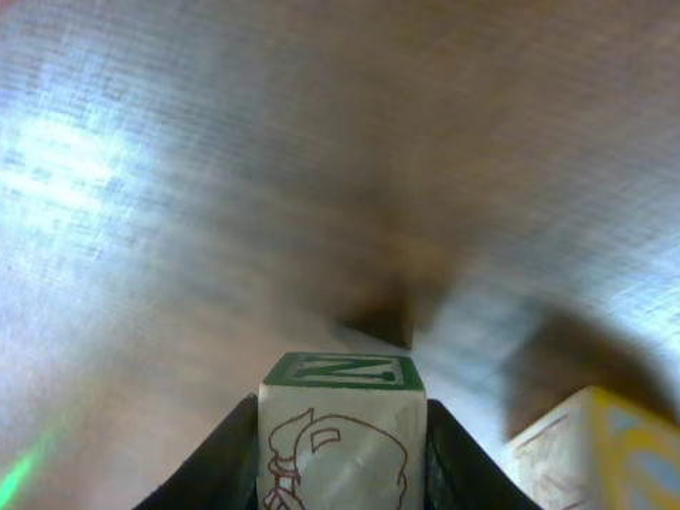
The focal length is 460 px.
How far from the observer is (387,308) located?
10.1cm

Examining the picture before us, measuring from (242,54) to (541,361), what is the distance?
8.5cm

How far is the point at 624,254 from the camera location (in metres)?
0.080

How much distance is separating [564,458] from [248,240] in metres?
0.079

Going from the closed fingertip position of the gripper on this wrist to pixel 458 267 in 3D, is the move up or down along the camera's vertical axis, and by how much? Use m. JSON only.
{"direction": "up", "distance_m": 0.032}

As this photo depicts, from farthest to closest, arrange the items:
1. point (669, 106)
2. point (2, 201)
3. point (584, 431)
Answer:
point (2, 201), point (584, 431), point (669, 106)

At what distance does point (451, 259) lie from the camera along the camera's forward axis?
0.090 metres

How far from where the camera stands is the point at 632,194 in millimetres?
74

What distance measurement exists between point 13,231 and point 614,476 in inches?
5.83

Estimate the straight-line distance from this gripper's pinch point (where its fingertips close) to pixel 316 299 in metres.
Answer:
0.027

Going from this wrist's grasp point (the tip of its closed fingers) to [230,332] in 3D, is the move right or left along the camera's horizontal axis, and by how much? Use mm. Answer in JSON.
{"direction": "left", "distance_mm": 28}

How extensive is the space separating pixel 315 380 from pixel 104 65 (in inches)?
2.75

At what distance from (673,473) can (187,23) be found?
0.401 feet

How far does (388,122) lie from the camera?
7.7cm

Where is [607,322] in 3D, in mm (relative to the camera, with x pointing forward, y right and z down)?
(89, 52, 13)

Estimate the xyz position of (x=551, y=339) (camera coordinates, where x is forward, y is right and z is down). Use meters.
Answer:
(0.095, 0.044, 0.017)

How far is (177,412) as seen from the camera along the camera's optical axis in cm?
15.2

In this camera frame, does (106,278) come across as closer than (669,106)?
No

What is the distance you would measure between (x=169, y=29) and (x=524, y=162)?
0.064 meters

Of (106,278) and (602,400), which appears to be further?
(106,278)

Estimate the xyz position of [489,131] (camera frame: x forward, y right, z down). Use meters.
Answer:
(0.074, 0.024, -0.020)

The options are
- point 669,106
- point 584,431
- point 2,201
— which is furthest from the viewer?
point 2,201

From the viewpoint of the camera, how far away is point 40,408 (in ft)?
0.589

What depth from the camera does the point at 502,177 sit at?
7.8 centimetres

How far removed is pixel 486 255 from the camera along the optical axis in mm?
87

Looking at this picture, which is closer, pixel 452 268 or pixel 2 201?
pixel 452 268

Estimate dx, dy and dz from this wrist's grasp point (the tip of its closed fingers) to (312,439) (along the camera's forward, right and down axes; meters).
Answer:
(-0.019, -0.004, -0.004)
